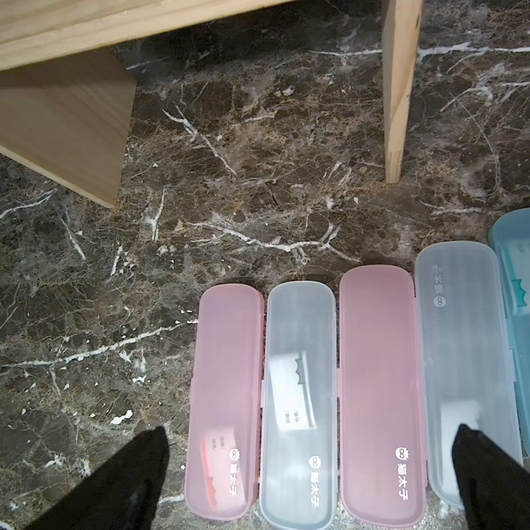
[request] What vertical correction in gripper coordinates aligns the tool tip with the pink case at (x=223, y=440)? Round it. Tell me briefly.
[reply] Shift 0.20 meters down.
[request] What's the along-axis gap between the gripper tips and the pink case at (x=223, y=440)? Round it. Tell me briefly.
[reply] 0.14 meters more.
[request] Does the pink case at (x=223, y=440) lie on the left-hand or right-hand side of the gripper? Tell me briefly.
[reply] I'd say left.
